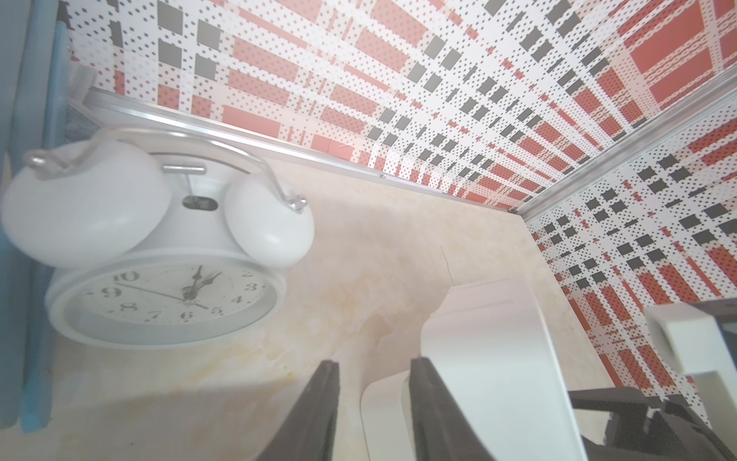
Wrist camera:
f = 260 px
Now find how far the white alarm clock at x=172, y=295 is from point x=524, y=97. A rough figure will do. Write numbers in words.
Fifty centimetres.
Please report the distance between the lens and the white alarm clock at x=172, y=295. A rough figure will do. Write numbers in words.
Fifteen centimetres.
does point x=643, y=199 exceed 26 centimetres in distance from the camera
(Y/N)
Y.
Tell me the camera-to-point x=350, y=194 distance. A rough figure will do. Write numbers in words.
Thirty-six centimetres.
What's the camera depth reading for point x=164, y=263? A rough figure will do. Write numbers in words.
Eleven centimetres.
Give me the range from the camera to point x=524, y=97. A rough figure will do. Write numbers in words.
Forty-one centimetres.
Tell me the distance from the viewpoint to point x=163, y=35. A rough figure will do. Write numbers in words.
Twenty-five centimetres.
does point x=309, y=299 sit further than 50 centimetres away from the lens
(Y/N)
N.
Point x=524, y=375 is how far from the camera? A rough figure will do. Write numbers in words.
Eleven centimetres.
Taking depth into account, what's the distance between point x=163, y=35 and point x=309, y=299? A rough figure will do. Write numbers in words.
Twenty-eight centimetres.
